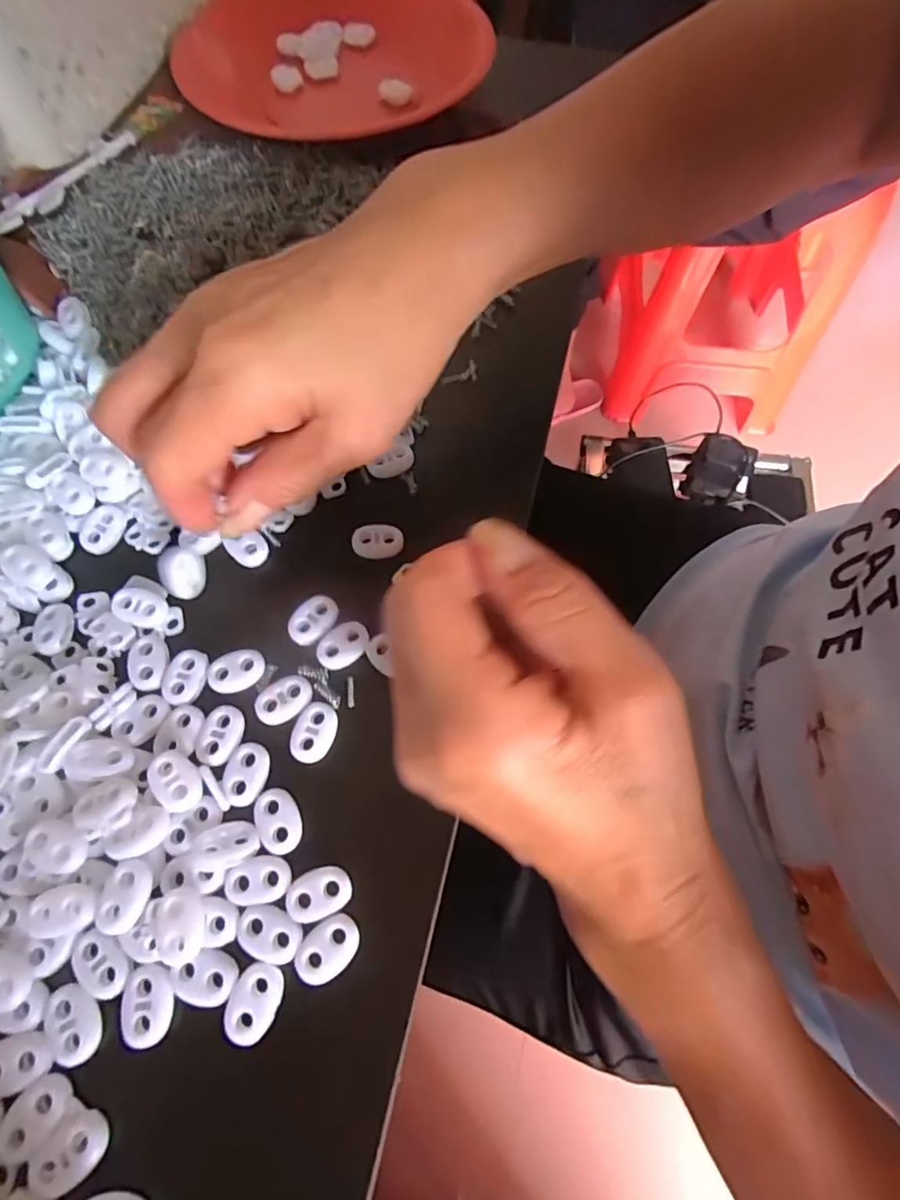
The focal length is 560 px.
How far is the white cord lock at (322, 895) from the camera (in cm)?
19.4
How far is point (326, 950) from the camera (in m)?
0.186
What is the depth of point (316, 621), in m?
0.231
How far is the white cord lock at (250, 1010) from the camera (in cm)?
18.5
